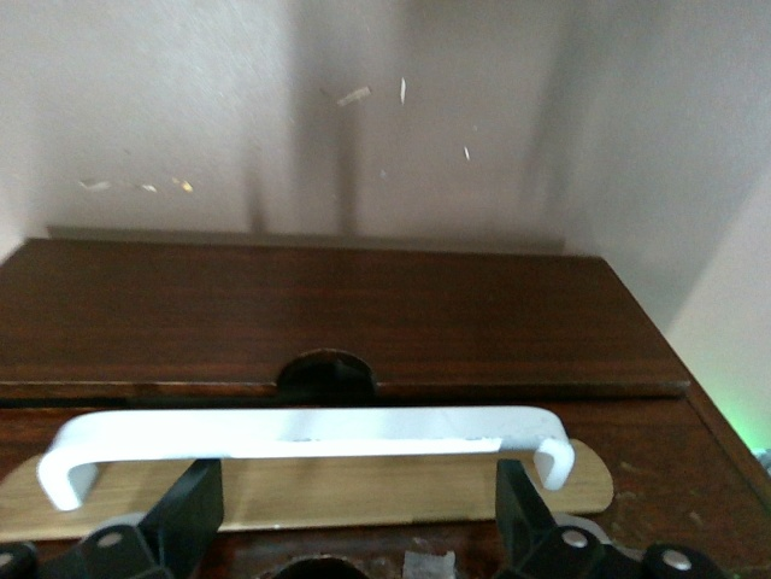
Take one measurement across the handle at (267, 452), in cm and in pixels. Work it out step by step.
Real span ~ 15.8 cm
Opposite edges: (38, 462), (568, 440)
Apparent span = sqrt((568 - 38)**2 + (462 - 440)**2) = 530 px
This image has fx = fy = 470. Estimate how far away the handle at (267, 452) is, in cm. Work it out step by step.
Depth = focal length * real span / apparent span = 470 * 15.8 / 530 = 14.0 cm
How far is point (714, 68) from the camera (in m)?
0.23
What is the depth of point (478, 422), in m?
0.15
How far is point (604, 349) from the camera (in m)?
0.21
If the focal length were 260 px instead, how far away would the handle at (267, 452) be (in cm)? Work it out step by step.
Depth = focal length * real span / apparent span = 260 * 15.8 / 530 = 7.8 cm
